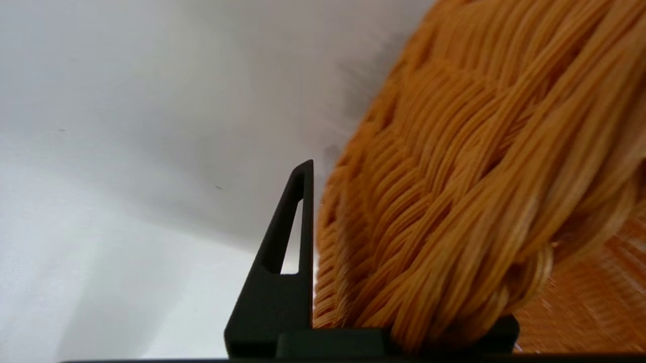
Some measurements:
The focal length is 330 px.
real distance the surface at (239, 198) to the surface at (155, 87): 71 mm
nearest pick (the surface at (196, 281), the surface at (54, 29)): the surface at (54, 29)
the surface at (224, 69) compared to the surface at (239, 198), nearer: the surface at (224, 69)
